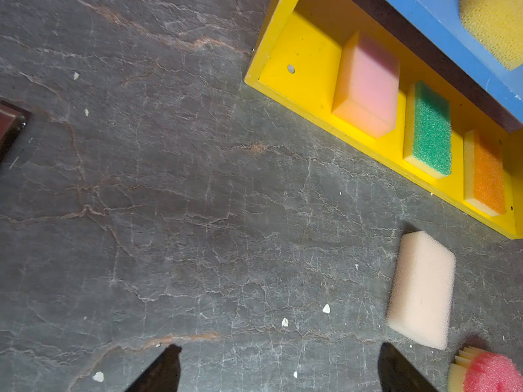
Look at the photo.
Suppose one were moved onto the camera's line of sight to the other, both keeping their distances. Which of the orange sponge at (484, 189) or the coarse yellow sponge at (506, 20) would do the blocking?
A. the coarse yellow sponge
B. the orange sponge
A. the coarse yellow sponge

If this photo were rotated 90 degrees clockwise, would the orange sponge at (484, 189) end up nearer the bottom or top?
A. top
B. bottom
B. bottom

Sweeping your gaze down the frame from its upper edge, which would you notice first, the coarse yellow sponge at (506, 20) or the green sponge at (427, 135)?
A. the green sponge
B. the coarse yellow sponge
B. the coarse yellow sponge

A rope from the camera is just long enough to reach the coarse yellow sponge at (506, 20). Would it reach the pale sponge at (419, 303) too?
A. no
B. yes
A. no

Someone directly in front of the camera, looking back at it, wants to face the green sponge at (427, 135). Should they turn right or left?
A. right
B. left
B. left

